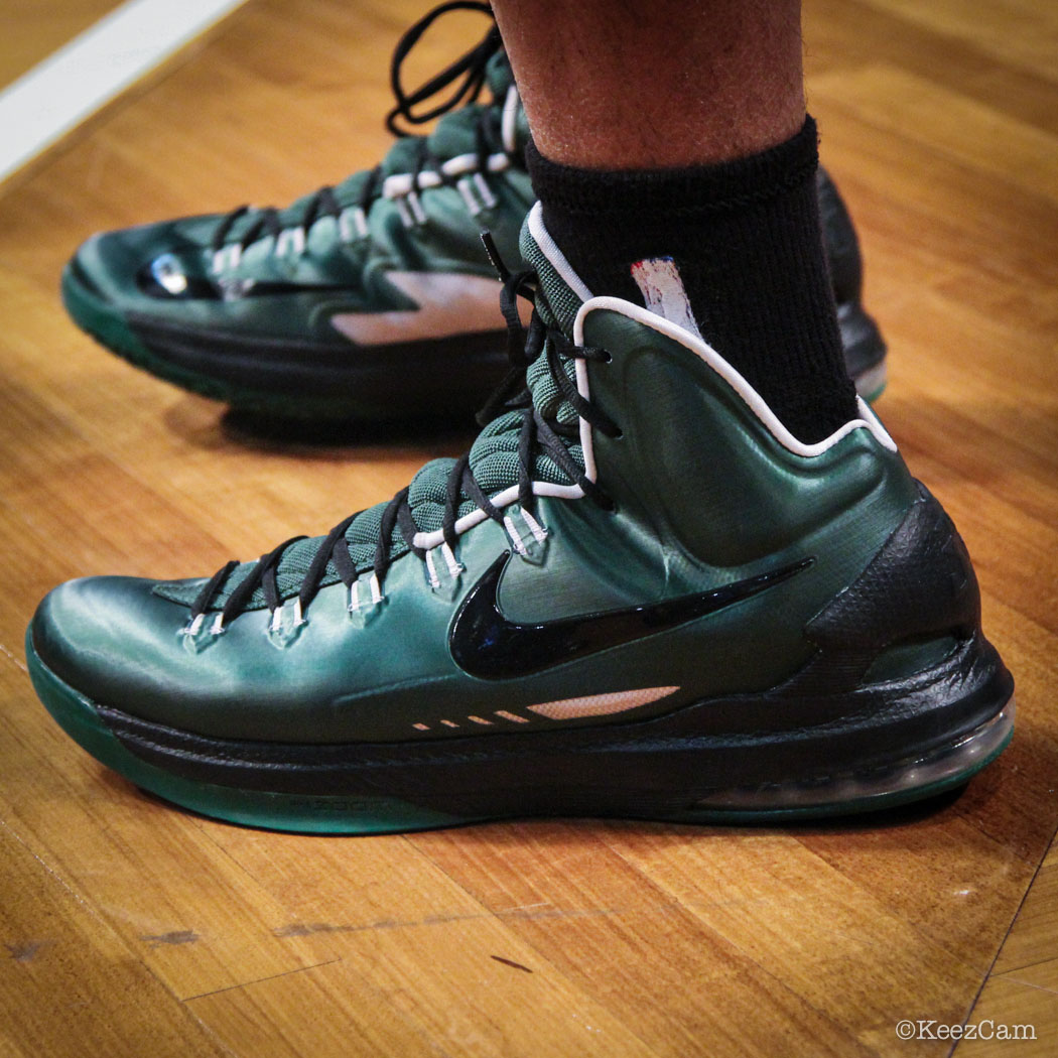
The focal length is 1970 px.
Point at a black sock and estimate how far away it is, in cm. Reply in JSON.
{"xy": [721, 263], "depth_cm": 60.8}
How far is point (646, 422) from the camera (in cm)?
62.5
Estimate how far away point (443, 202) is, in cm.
87.5
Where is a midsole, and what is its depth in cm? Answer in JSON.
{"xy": [609, 747], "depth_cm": 66.5}
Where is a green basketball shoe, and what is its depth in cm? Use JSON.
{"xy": [559, 615], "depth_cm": 64.9}
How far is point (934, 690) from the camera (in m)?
0.65
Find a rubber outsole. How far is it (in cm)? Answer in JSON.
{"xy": [633, 804], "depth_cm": 67.7}
